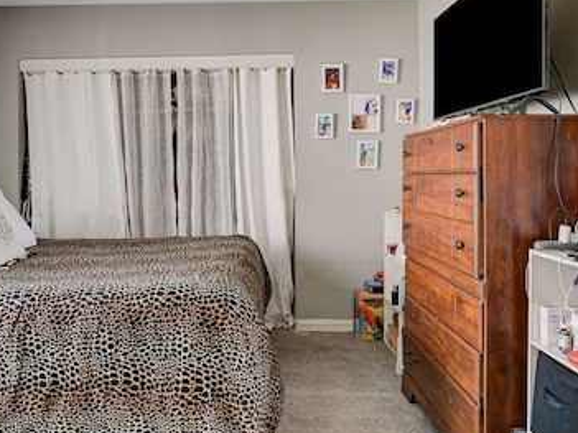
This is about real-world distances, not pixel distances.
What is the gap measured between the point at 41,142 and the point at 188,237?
139 cm

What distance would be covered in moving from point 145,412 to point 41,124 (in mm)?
2535

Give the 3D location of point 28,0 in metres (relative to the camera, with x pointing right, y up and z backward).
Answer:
(-1.92, 1.59, -3.34)

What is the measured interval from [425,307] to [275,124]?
181cm

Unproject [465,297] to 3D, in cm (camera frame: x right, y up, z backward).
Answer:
(66, -30, -198)

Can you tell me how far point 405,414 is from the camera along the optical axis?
2600 millimetres

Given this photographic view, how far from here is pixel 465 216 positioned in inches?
75.8

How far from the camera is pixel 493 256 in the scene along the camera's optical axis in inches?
72.2

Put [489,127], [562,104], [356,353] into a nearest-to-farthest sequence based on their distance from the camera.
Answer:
1. [489,127]
2. [562,104]
3. [356,353]

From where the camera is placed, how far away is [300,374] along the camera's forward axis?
3.01 meters

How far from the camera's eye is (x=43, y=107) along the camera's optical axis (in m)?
3.53

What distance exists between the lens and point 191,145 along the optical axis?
12.0 feet

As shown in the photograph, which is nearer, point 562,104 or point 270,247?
point 562,104

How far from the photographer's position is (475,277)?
6.17 feet

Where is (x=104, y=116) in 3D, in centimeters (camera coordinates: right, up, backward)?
(-140, 76, -356)

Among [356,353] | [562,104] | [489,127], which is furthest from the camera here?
[356,353]

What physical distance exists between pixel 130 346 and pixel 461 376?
4.21ft

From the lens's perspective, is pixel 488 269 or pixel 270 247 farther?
pixel 270 247

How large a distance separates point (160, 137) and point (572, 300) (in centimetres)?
281

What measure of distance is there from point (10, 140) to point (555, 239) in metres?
3.58

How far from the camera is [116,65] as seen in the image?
3542 millimetres

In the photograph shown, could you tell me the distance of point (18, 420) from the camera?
1920mm

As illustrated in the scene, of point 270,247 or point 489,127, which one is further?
point 270,247
